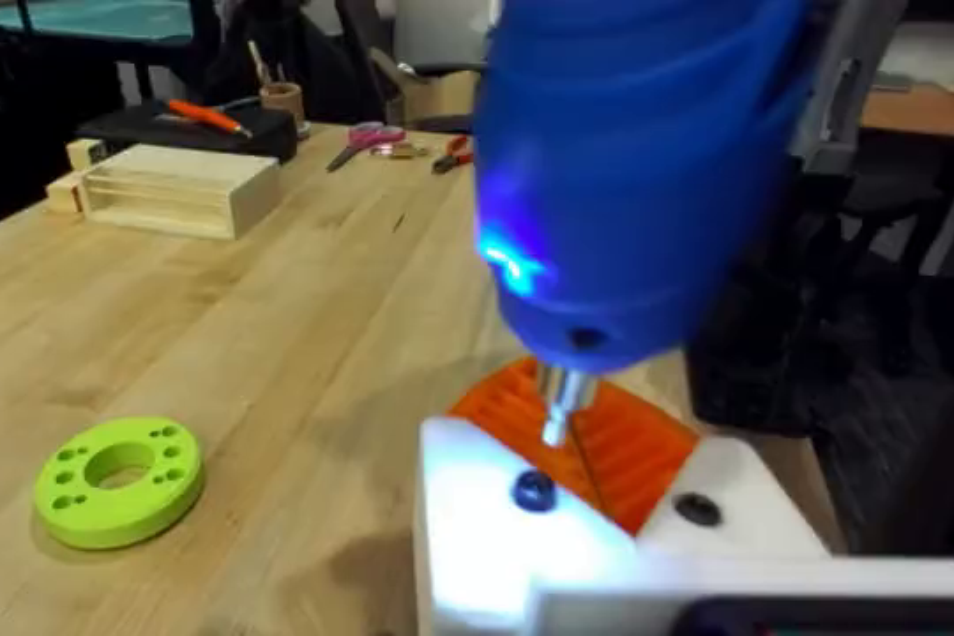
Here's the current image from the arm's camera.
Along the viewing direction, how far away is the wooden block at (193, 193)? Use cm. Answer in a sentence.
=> I'd say 65.4 cm.
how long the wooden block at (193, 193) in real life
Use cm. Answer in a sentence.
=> I'd guess 20.7 cm.
